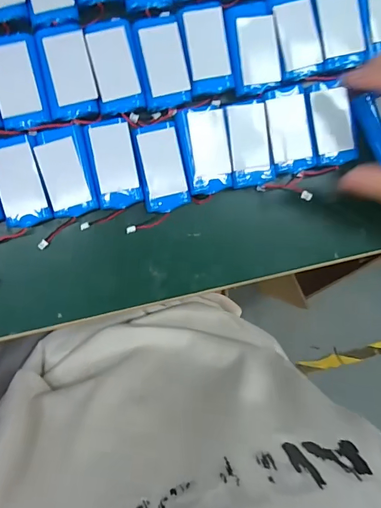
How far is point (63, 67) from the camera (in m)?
0.287
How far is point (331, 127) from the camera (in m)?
0.311
